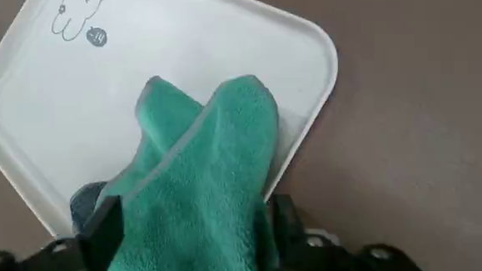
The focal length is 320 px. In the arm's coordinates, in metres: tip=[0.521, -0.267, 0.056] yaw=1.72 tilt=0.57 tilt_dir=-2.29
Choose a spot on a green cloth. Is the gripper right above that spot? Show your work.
Green cloth: at (208, 170)
Spot straight below the gripper: (199, 202)
Gap right in the picture ≈ 0.002 m
Gap up in the picture ≈ 0.015 m
Picture right, in the arm's axes = (cos(yaw), sin(yaw)) = (cos(1.72), sin(1.72)) = (-0.149, 0.989)
Picture up, in the arm's axes = (-sin(yaw), cos(yaw)) = (-0.989, -0.149)
Move = gap right * picture right + gap up * picture up = 0.002 * (-0.149, 0.989) + 0.015 * (-0.989, -0.149) = (-0.015, 0.000) m
Goal = tip + move = (0.521, -0.267) + (-0.015, 0.000) = (0.506, -0.267) m
Distance to move = sqrt((-0.015)^2 + 0.000^2) = 0.015 m
Lined up (within 0.02 m)? 0.015 < 0.02, so yes
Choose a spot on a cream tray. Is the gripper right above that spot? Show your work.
Cream tray: at (117, 54)
Spot straight below the gripper: (199, 202)
Gap right in the picture ≈ -0.102 m
Gap up in the picture ≈ 0.115 m
Picture right, in the arm's axes = (cos(yaw), sin(yaw)) = (cos(1.72), sin(1.72)) = (-0.149, 0.989)
Picture up, in the arm's axes = (-sin(yaw), cos(yaw)) = (-0.989, -0.149)
Move = gap right * picture right + gap up * picture up = -0.102 * (-0.149, 0.989) + 0.115 * (-0.989, -0.149) = (-0.099, -0.118) m
Goal = tip + move = (0.521, -0.267) + (-0.099, -0.118) = (0.422, -0.385) m
Distance to move = sqrt((-0.099)^2 + (-0.118)^2) = 0.154 m
Lined up (within 0.02 m)? 0.154 >= 0.02, so no
